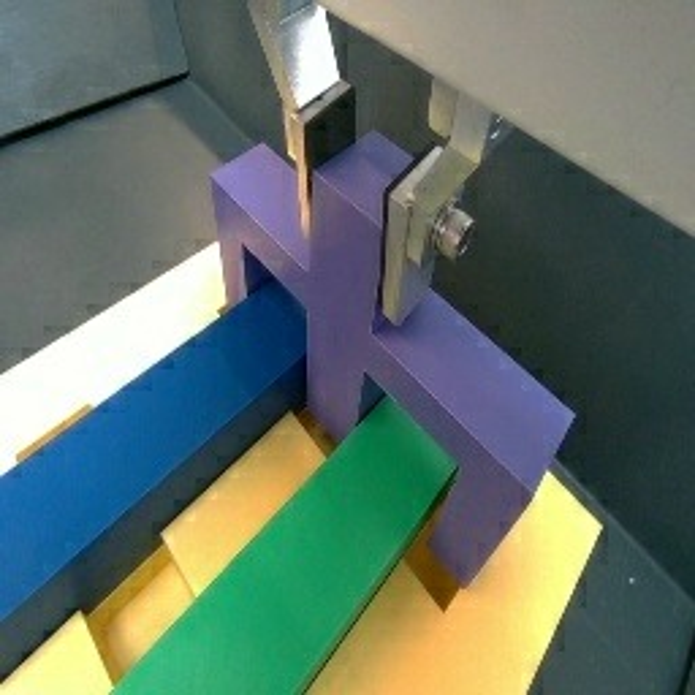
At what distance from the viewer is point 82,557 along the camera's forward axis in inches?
5.70

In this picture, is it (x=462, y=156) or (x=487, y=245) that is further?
(x=487, y=245)

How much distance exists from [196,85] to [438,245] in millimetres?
415

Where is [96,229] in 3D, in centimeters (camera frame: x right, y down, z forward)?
(-18.7, -6.8, 32.4)

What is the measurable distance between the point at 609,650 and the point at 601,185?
18.8cm

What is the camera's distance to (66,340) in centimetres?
21.0

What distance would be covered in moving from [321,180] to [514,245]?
0.592 feet

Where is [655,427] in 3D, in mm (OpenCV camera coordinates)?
(179, 34, 237)

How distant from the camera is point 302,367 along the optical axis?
0.652ft

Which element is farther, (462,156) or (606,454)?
(606,454)

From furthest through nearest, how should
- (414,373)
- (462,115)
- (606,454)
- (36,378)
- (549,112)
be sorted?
(606,454) > (36,378) > (414,373) > (462,115) > (549,112)

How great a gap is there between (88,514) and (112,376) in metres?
0.07

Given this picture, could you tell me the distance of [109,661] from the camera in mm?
161

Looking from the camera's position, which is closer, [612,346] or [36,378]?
[36,378]

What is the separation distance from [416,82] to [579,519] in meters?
0.22

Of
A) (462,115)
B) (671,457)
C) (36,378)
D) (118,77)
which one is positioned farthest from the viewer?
(118,77)

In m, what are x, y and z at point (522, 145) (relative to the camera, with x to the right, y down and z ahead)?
(0.108, -0.089, 0.249)

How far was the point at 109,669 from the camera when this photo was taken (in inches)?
6.10

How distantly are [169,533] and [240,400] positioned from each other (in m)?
0.05

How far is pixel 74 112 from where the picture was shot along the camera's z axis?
387mm

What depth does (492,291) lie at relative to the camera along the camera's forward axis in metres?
0.28

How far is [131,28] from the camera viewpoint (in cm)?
41.1

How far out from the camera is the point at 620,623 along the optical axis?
0.763ft
